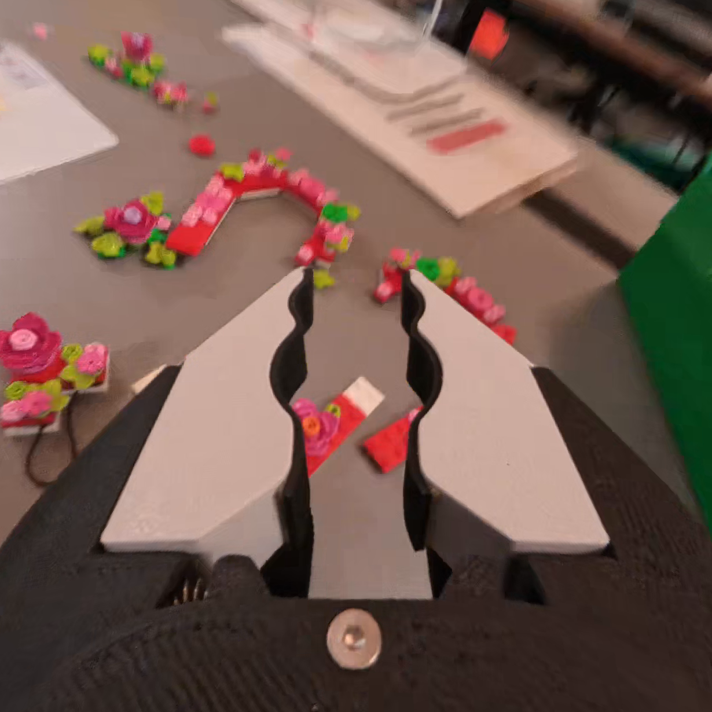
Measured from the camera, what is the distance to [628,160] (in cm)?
150.1

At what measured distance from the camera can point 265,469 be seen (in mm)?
76

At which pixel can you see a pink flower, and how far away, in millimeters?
(332, 427), 197 millimeters

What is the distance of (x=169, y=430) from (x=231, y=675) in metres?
0.042

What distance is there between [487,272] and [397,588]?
0.204 meters

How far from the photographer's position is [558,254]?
0.348m

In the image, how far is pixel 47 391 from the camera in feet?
0.578

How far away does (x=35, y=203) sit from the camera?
23.9cm

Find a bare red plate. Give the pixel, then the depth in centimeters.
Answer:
(395, 442), 21.6 centimeters

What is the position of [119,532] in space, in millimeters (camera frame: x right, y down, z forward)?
(-33, 24, 68)

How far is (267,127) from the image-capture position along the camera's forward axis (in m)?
0.334

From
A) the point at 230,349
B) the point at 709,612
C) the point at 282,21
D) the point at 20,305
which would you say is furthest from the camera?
the point at 282,21

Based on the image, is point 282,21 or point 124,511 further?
point 282,21

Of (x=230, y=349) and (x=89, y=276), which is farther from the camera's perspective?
(x=89, y=276)

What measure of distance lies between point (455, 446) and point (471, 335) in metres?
0.033

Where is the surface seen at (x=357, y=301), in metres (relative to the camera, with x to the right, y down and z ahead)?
(0.001, -0.033, 0.266)

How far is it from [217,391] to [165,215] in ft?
0.671

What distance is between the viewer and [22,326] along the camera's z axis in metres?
0.174

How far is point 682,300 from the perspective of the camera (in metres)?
0.275
